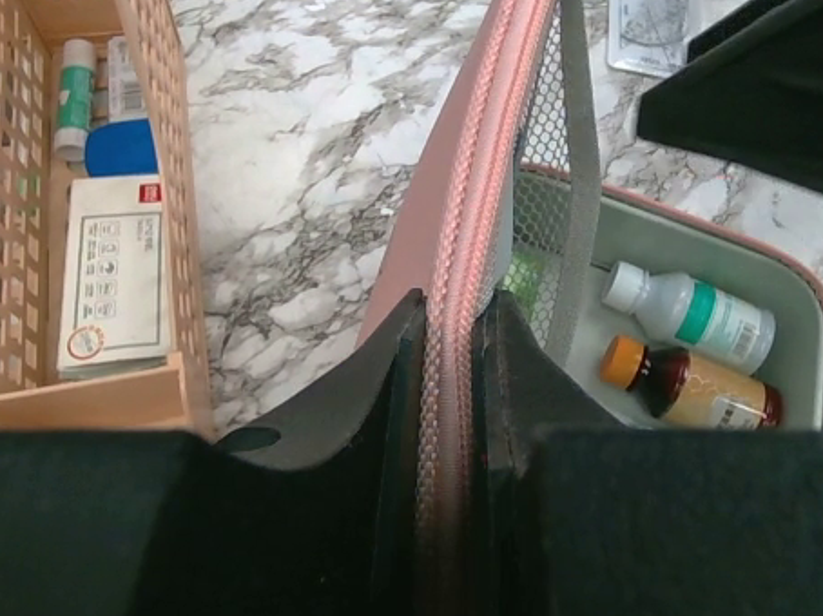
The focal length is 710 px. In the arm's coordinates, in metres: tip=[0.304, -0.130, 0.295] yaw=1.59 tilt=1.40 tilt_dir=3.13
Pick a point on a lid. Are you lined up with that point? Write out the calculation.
Lid: at (626, 352)
Going straight down, the gripper lands at: (456, 306)
Gap right in the image ≈ 0.132 m
Gap up in the image ≈ 0.077 m (measured parallel to the ground, though from here the point appears below the landing spot)
Image right, in the arm's axes = (cos(yaw), sin(yaw)) = (cos(1.59), sin(1.59)) = (-0.019, 1.000)
Image up, in the arm's axes = (-sin(yaw), cos(yaw)) = (-1.000, -0.019)
Move = gap right · image right + gap up · image up = 0.132 · (-0.019, 1.000) + 0.077 · (-1.000, -0.019) = (-0.080, 0.131) m
New position = tip + move = (0.304, -0.130) + (-0.080, 0.131) = (0.224, 0.001) m
Distance to move = √((-0.080)² + 0.131²) = 0.153 m
Lined up (within 0.02 m)? 0.153 ≥ 0.02, so no
